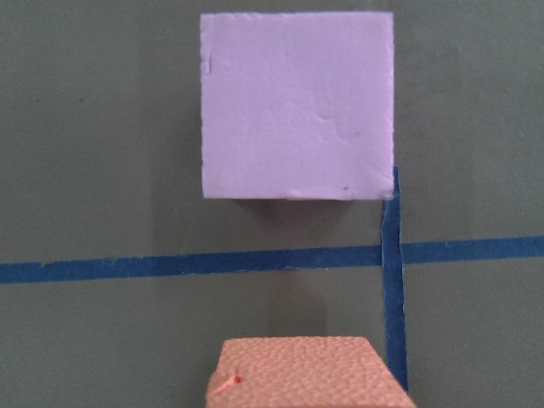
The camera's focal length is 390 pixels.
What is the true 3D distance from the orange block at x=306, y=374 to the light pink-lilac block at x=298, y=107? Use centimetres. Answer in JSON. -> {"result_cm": 8.5}
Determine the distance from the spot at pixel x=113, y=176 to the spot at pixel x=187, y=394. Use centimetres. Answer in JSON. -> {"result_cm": 11.1}
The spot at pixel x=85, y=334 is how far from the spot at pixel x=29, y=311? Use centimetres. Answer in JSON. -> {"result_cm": 3.0}
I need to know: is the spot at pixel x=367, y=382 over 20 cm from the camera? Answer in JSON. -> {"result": false}
